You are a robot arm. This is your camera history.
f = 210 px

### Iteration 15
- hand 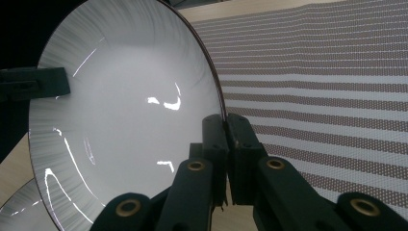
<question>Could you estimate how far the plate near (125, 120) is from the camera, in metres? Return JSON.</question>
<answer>{"answer_m": 0.175}</answer>

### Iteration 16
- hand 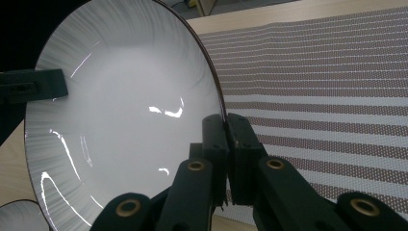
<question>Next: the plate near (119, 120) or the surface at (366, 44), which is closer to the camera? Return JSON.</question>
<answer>{"answer": "plate near (119, 120)"}</answer>
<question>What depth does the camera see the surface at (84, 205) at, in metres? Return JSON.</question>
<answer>{"answer_m": 0.172}</answer>
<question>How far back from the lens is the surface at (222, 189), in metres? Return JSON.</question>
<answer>{"answer_m": 0.077}</answer>
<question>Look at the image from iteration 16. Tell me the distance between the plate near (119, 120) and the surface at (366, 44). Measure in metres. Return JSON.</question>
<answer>{"answer_m": 0.304}</answer>
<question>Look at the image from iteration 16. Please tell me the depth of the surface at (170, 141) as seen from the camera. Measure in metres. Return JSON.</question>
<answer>{"answer_m": 0.159}</answer>
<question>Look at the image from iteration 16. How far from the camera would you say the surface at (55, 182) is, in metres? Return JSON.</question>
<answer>{"answer_m": 0.177}</answer>
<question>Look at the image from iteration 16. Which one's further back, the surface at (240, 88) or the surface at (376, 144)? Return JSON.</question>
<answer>{"answer": "surface at (240, 88)"}</answer>
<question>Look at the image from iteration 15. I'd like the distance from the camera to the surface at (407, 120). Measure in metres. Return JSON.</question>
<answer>{"answer_m": 0.193}</answer>
